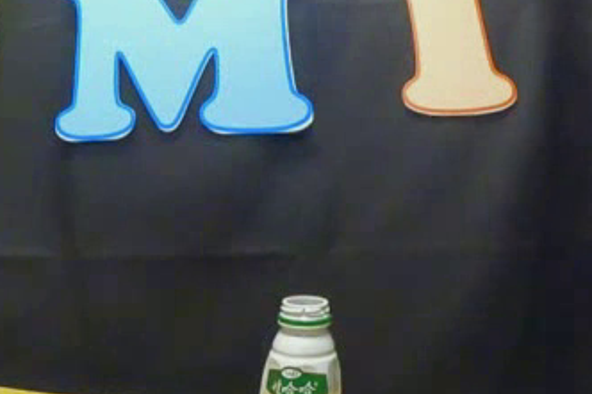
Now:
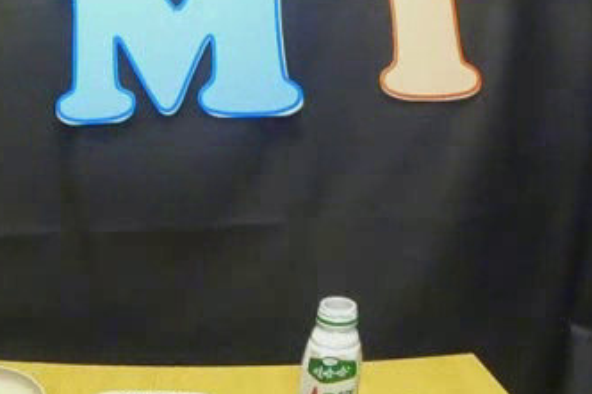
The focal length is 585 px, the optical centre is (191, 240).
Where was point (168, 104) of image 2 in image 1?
[168, 119]
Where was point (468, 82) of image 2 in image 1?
[500, 94]
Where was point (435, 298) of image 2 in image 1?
[474, 346]
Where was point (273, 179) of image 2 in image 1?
[284, 203]
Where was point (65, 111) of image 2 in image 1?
[64, 127]
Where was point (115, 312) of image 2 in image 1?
[105, 346]
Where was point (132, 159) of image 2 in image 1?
[132, 179]
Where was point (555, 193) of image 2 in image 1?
out of view
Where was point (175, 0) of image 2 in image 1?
[178, 14]
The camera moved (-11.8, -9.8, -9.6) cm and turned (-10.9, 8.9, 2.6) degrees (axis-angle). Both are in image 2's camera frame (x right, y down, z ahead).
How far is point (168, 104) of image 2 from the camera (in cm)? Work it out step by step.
Same point in image 1: (168, 119)
Lens distortion: too large to triangulate
Depth ≈ 77.5 cm
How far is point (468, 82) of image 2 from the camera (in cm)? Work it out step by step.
Same point in image 1: (500, 94)
Lens distortion: too large to triangulate
Depth ≈ 76.9 cm
